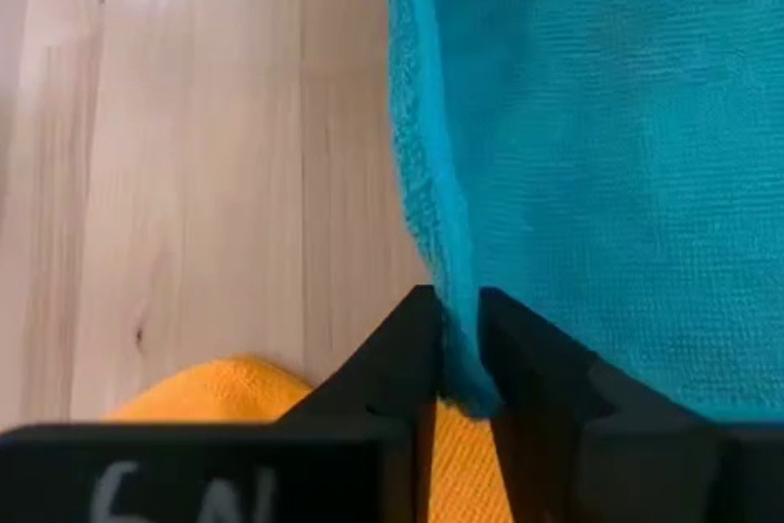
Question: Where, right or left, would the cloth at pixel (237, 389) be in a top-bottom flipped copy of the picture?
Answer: left

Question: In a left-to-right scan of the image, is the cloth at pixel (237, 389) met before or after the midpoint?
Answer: before

